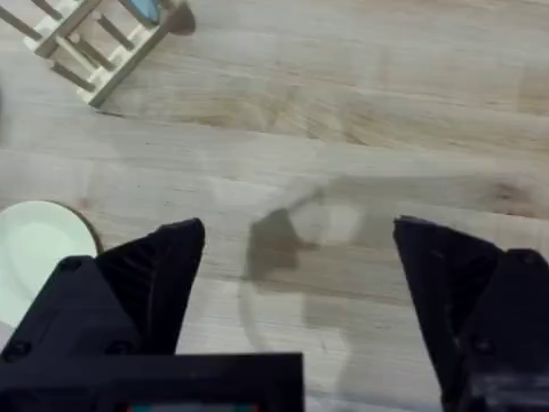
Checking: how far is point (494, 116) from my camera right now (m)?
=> 0.36m
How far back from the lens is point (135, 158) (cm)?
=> 39cm
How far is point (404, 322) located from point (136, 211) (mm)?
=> 258mm
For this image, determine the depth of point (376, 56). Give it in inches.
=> 15in
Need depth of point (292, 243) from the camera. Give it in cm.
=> 37cm
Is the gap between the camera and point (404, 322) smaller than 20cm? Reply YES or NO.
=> NO
